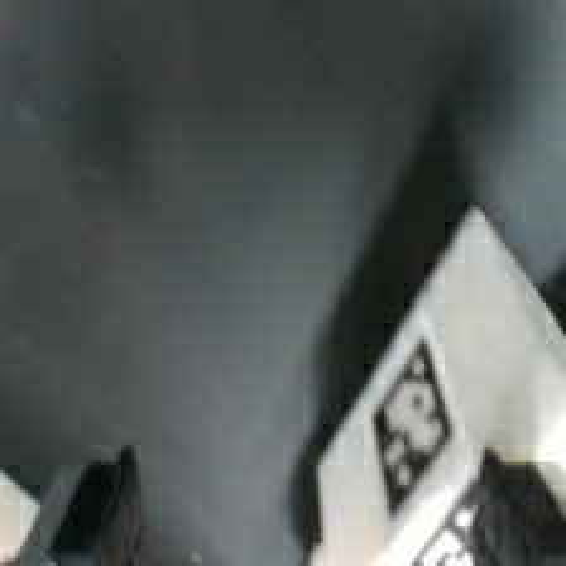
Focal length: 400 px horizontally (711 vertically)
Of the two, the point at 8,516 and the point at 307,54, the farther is the point at 8,516.
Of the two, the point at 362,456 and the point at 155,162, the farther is the point at 362,456.
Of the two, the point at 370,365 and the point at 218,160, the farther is the point at 370,365.
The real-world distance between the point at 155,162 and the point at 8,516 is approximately 90 millimeters.
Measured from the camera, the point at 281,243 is 102 millimeters away.
